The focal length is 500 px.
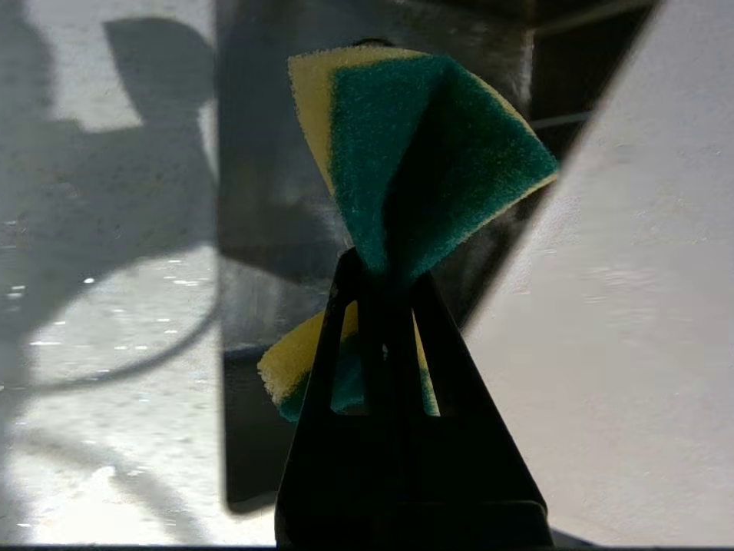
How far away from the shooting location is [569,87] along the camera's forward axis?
0.655 meters

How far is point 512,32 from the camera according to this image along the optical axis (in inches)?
26.16

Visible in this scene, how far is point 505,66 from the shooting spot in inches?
26.26

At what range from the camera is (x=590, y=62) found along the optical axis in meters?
0.620

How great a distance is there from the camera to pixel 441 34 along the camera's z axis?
1.943 ft
